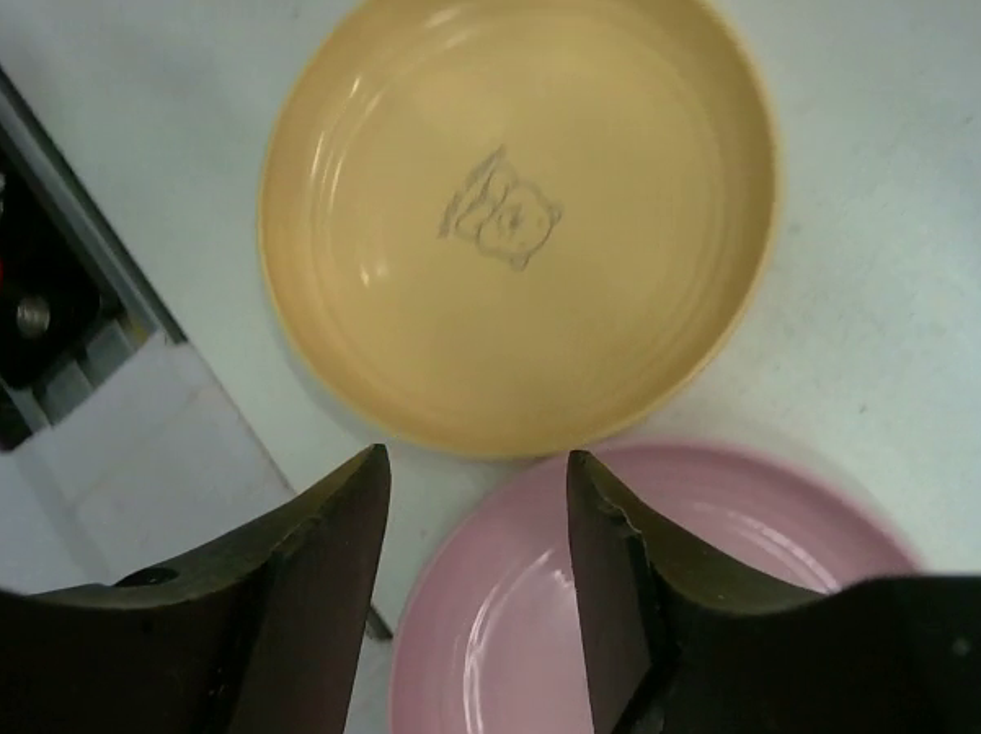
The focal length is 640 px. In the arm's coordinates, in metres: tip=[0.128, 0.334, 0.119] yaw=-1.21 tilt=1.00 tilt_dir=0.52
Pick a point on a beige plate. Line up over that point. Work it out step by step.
Beige plate: pixel (519, 190)
Where the gripper would land: (534, 462)
Offset right in the image ≈ -0.011 m
Offset up in the image ≈ 0.108 m
Image right, in the arm's axes = (cos(yaw), sin(yaw)) = (cos(-1.21), sin(-1.21)) = (0.353, -0.936)
Image up, in the arm's axes = (-sin(yaw), cos(yaw)) = (0.936, 0.353)
Move = offset right * image right + offset up * image up = -0.011 * (0.353, -0.936) + 0.108 * (0.936, 0.353) = (0.097, 0.048) m
Goal = tip + move = (0.128, 0.334) + (0.097, 0.048) = (0.225, 0.382) m
Distance to move = sqrt(0.097^2 + 0.048^2) = 0.108 m
Already lined up (within 0.02 m)? 0.108 >= 0.02, so no
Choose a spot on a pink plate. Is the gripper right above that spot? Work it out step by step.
Pink plate: pixel (490, 702)
Where the gripper would land: (534, 462)
Offset right in the image ≈ -0.022 m
Offset up in the image ≈ -0.091 m
Image right, in the arm's axes = (cos(yaw), sin(yaw)) = (cos(-1.21), sin(-1.21)) = (0.353, -0.936)
Image up, in the arm's axes = (-sin(yaw), cos(yaw)) = (0.936, 0.353)
Move = offset right * image right + offset up * image up = -0.022 * (0.353, -0.936) + (-0.091) * (0.936, 0.353) = (-0.093, -0.012) m
Goal = tip + move = (0.128, 0.334) + (-0.093, -0.012) = (0.035, 0.322) m
Distance to move = sqrt((-0.093)^2 + (-0.012)^2) = 0.094 m
Lined up (within 0.02 m)? 0.094 >= 0.02, so no
